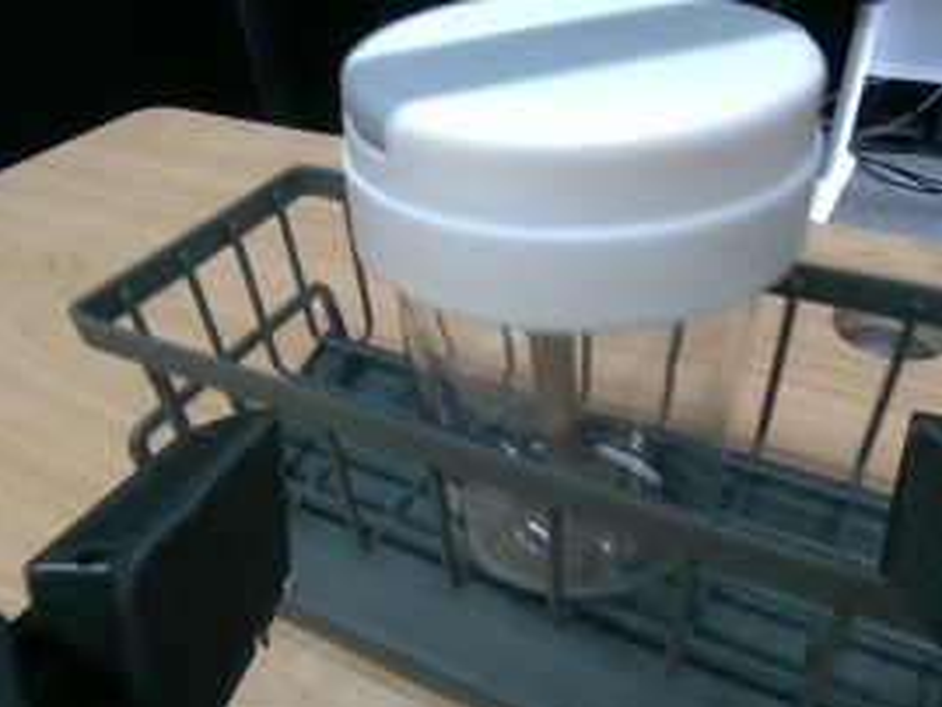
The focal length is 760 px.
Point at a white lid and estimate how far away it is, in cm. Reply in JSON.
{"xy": [586, 131], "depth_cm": 10.2}
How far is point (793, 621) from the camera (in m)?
0.20
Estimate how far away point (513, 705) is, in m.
0.20
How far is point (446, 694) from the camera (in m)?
0.21
